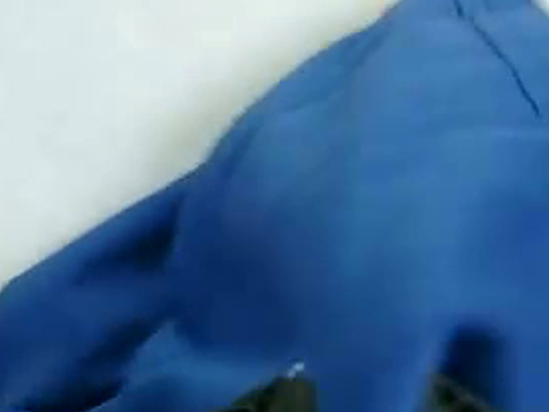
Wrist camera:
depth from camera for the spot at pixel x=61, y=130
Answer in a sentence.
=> In this image, the depth of the spot at pixel x=61, y=130 is roughly 31cm.
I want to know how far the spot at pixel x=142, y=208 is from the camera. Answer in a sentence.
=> The depth of the spot at pixel x=142, y=208 is 30cm.
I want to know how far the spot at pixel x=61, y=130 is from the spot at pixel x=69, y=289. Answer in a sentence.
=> The vector from the spot at pixel x=61, y=130 to the spot at pixel x=69, y=289 has a length of 6cm.
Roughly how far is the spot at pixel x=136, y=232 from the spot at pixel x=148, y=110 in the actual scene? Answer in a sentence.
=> The actual distance between the spot at pixel x=136, y=232 and the spot at pixel x=148, y=110 is close to 4cm.
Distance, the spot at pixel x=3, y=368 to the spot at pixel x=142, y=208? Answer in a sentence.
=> Measured point to point, the spot at pixel x=3, y=368 and the spot at pixel x=142, y=208 are 7cm apart.
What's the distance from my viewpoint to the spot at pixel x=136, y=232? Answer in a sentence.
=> The spot at pixel x=136, y=232 lies at roughly 29cm from the camera.
